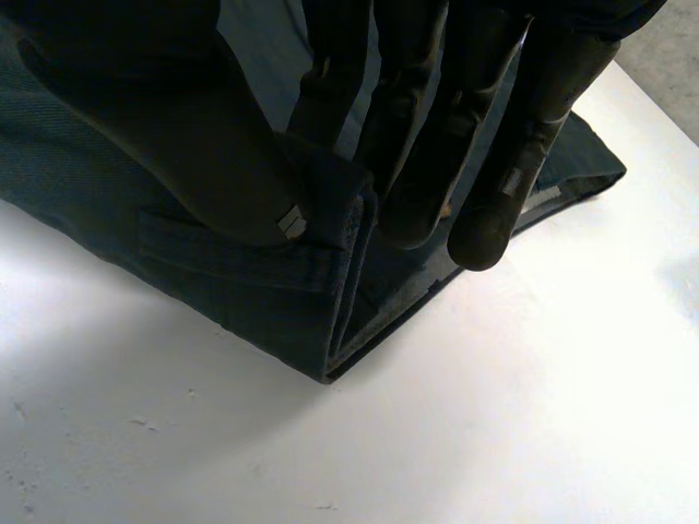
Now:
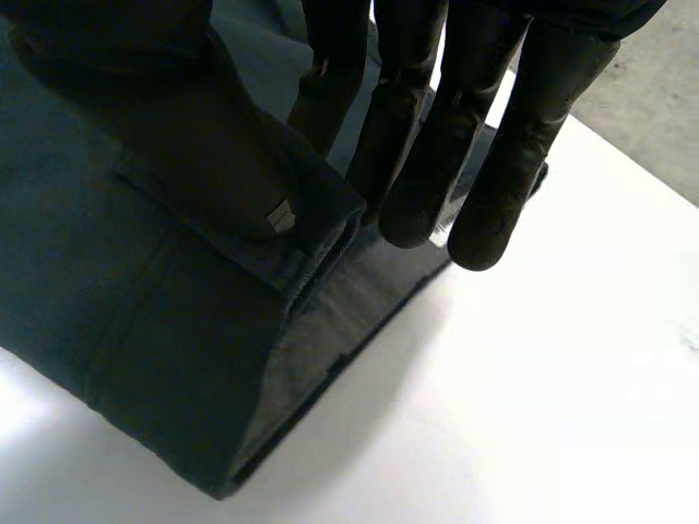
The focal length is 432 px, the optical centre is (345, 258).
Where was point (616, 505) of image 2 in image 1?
[620, 424]
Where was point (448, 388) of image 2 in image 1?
[508, 316]
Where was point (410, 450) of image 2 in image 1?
[477, 351]
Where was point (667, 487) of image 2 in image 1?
[663, 423]
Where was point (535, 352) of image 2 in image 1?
[579, 306]
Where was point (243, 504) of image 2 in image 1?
[369, 358]
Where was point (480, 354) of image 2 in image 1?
[535, 298]
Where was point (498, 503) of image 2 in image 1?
[534, 400]
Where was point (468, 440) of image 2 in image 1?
[518, 355]
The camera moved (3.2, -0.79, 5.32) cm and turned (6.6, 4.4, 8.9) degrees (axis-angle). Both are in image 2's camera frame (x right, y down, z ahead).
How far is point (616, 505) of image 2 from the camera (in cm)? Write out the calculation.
Match in image 1: (620, 424)
Lens distortion: small
Without the rotation = (620, 424) rotated by (-6.6, -4.4, -8.9) degrees = (612, 431)
Shift in y = 431 - 505 = -74 px
Pixels from centre = 431 - 258 = 173 px
Depth = (focal length * move down - pixels from centre * move ahead) / shift = (432 * (-0.79) - 173 * 5.32) / (-74) = (-341.28 - 920.36) / (-74) = -1261.64 / (-74) = 17.0 cm
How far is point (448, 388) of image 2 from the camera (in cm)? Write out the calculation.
Match in image 1: (508, 316)
Lens distortion: small
Without the rotation = (508, 316) rotated by (-6.6, -4.4, -8.9) degrees = (485, 342)
Shift in y = 342 - 388 = -46 px
Pixels from centre = 342 - 258 = 84 px
Depth = (focal length * move down - pixels from centre * move ahead) / shift = (432 * (-0.79) - 84 * 5.32) / (-46) = (-341.28 - 446.88) / (-46) = -788.16 / (-46) = 17.1 cm
